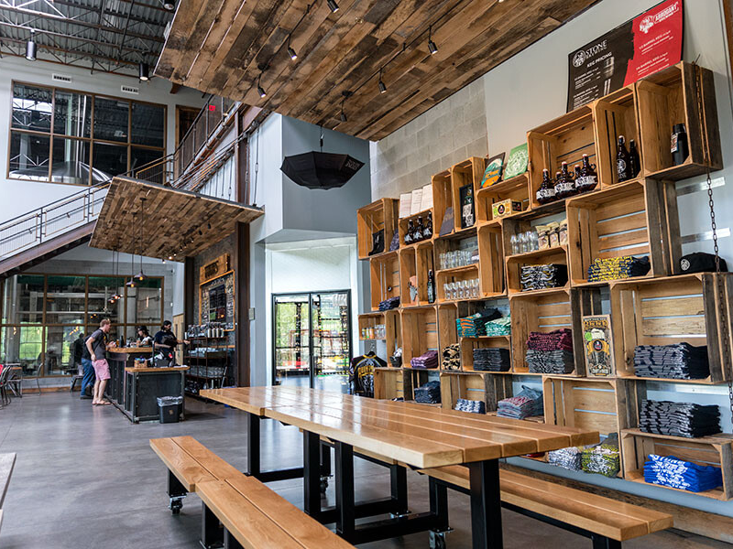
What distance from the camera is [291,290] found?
987cm

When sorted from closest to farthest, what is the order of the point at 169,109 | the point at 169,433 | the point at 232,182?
the point at 169,433, the point at 232,182, the point at 169,109

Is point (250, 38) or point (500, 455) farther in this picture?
point (250, 38)

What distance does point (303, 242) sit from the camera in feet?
31.9

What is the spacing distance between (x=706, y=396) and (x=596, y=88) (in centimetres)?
226

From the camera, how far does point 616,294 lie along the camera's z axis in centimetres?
357

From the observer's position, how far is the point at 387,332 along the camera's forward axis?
603 centimetres

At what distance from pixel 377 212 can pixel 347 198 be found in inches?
108

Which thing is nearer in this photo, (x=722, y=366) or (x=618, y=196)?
(x=722, y=366)

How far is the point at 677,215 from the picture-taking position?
3463mm

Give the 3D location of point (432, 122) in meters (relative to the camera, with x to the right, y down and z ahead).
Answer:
(0.73, -1.67, 5.84)

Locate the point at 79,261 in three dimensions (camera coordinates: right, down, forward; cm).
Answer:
(-875, -40, 1602)

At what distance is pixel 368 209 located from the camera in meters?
6.54

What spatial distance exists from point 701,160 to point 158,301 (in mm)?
16496

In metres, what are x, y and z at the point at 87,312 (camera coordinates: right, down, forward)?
(-8.53, 1.16, 16.09)

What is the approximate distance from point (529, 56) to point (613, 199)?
1.61 m

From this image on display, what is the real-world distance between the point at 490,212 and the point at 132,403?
6.25m

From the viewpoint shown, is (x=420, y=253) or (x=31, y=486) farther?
(x=420, y=253)

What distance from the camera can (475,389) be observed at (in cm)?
508

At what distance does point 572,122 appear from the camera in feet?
13.2

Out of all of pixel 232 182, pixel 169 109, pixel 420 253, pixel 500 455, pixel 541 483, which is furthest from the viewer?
pixel 169 109

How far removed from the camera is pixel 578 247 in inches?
154

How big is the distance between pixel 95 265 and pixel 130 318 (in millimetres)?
1940
